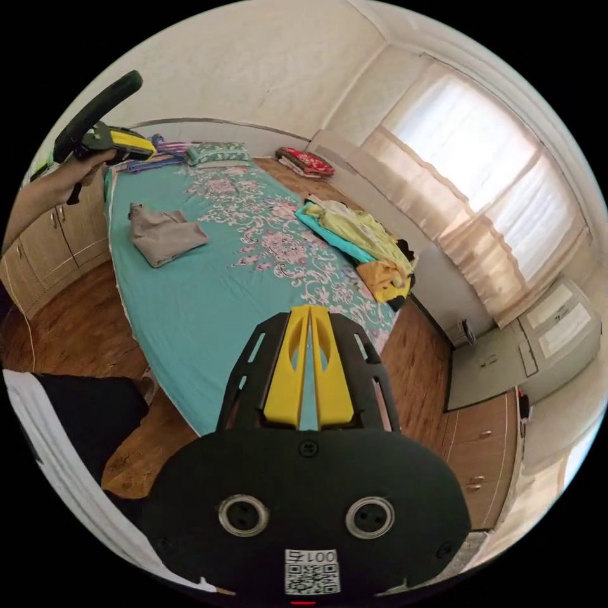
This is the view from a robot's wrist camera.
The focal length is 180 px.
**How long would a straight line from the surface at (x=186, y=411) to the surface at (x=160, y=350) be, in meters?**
0.161

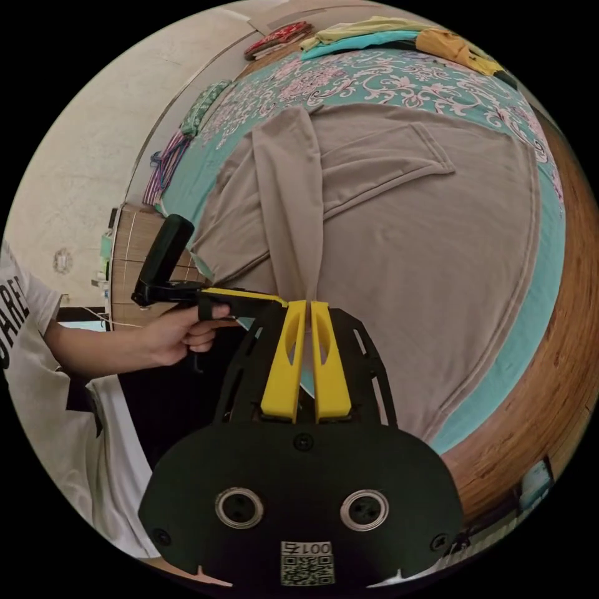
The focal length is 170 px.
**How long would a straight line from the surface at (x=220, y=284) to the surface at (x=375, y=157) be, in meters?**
0.335

